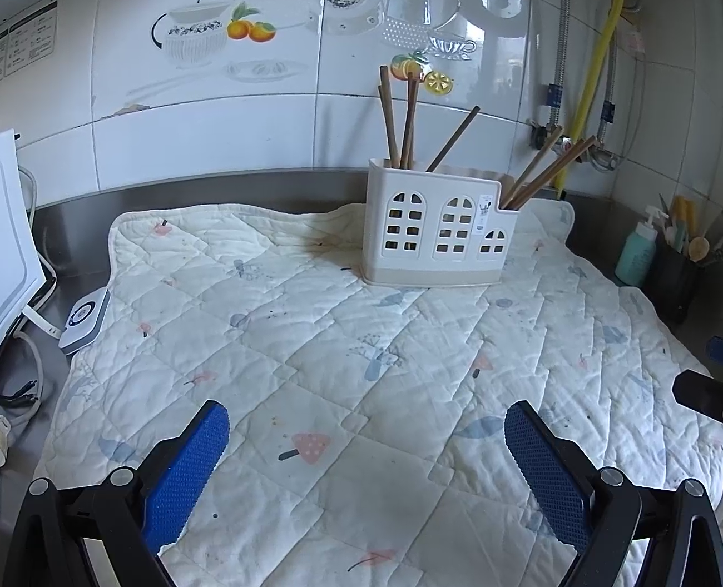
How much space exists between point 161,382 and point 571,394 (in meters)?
0.38

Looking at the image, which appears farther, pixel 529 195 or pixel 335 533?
pixel 529 195

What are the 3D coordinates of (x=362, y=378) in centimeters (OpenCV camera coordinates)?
(0.1, 7.2, 28.4)

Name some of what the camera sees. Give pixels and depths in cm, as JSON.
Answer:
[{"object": "quilted mat", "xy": [364, 371], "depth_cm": 29.1}, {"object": "white utensil holder", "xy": [439, 229], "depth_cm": 38.7}]

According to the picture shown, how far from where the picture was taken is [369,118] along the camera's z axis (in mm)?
444

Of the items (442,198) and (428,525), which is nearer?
(428,525)

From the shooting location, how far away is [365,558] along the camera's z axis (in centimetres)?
15.5

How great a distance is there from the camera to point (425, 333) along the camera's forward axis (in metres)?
0.34

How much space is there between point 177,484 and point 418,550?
16.2 centimetres

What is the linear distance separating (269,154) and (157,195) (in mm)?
169

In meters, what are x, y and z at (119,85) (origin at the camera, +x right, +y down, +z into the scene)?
(-0.332, -0.289, 0.316)

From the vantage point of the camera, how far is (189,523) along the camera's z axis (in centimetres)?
15.7

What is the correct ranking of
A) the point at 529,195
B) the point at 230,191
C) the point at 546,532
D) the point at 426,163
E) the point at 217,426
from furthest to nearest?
the point at 426,163, the point at 230,191, the point at 529,195, the point at 546,532, the point at 217,426

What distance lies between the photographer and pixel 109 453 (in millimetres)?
183

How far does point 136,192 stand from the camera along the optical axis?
15.49 inches

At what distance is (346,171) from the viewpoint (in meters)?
0.46

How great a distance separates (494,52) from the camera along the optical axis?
1.356 feet

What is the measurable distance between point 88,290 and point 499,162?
683 mm
